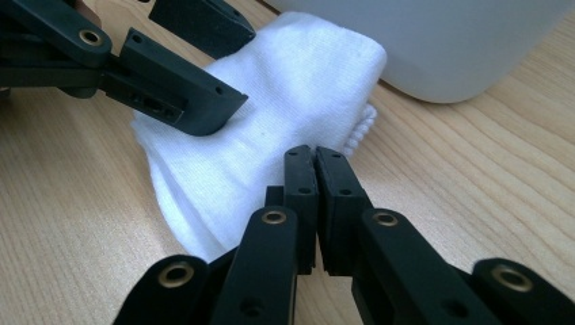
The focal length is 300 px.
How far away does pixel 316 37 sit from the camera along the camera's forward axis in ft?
0.424

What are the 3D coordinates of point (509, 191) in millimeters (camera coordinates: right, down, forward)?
(92, 12, 121)

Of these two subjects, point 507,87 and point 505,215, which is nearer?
point 505,215

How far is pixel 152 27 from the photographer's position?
17.2 centimetres

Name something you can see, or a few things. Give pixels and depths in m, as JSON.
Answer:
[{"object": "folded white cloth", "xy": [285, 81], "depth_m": 0.120}]

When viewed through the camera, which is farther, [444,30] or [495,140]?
[495,140]

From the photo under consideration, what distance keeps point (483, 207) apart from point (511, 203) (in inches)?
0.47

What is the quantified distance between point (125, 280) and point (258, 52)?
108mm

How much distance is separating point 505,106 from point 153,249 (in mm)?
169

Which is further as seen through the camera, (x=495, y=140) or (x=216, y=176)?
(x=495, y=140)

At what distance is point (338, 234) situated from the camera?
7.5 centimetres

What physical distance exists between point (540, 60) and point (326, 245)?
160mm

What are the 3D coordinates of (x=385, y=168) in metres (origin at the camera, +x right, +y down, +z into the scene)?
(0.043, 0.003, 0.127)

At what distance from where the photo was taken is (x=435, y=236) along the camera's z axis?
11.4 cm

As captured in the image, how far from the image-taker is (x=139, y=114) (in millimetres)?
115

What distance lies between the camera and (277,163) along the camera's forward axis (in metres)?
0.104

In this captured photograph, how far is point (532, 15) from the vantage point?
9.4 cm

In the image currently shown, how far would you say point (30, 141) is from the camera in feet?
0.455
